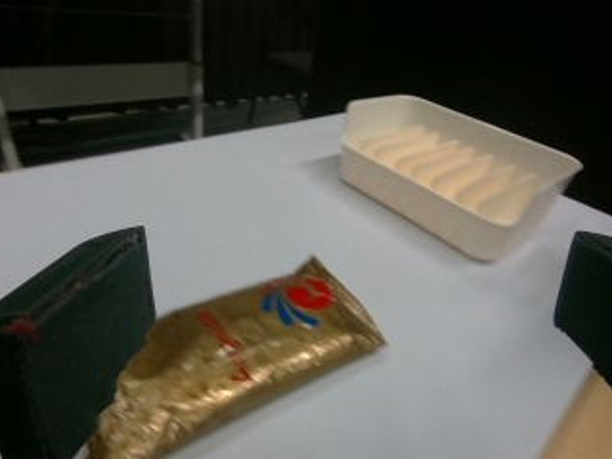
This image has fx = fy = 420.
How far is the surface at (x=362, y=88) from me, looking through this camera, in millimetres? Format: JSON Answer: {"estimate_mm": 1411}
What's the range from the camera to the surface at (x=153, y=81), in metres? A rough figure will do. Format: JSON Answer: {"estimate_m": 1.75}
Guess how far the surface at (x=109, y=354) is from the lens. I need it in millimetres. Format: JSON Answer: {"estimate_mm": 72}
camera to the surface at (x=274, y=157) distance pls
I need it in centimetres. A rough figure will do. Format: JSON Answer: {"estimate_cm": 55}
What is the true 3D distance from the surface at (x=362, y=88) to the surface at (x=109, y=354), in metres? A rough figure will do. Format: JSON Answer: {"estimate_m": 1.45}
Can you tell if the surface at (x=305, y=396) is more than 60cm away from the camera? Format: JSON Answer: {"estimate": false}
